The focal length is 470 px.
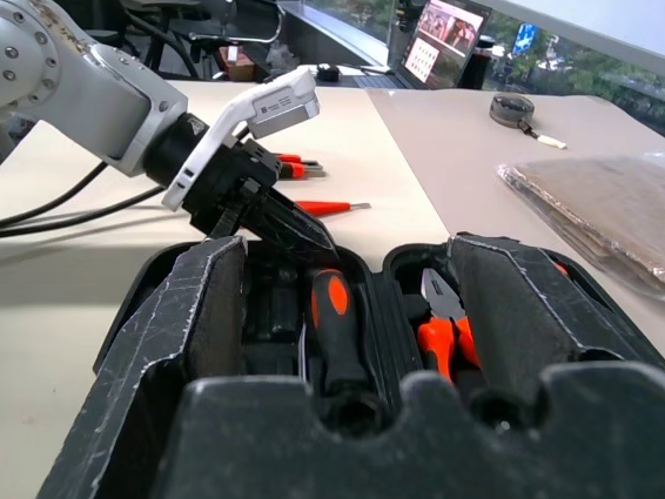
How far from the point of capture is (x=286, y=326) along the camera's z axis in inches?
10.18

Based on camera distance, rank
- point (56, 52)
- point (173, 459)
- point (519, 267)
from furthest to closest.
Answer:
point (56, 52) → point (519, 267) → point (173, 459)

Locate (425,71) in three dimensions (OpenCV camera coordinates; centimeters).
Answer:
(20.2, -38.7, 99.4)

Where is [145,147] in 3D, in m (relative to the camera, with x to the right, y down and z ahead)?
(-0.107, -0.059, 0.259)

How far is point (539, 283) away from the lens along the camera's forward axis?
7.2 cm

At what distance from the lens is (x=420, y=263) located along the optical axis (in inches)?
12.40

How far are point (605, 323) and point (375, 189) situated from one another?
373mm

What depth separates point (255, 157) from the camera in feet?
0.889

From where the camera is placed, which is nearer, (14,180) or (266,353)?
(266,353)

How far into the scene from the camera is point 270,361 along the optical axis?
24.1 centimetres

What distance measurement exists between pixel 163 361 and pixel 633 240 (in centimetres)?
38.2

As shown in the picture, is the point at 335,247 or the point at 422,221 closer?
the point at 335,247

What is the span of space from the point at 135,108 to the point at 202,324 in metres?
0.226

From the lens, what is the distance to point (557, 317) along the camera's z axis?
6.6cm

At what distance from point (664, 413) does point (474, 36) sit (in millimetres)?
912

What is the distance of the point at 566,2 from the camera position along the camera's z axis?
33.97 inches

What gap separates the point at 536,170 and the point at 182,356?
0.448 metres

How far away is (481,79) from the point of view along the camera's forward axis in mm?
1144

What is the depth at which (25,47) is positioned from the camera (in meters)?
0.222

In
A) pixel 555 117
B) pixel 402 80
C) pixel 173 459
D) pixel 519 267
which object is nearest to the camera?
pixel 173 459

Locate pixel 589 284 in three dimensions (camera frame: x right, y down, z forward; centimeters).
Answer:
(17.9, 2.4, 32.7)

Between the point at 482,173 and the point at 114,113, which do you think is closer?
the point at 114,113

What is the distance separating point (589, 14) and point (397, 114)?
1.645ft
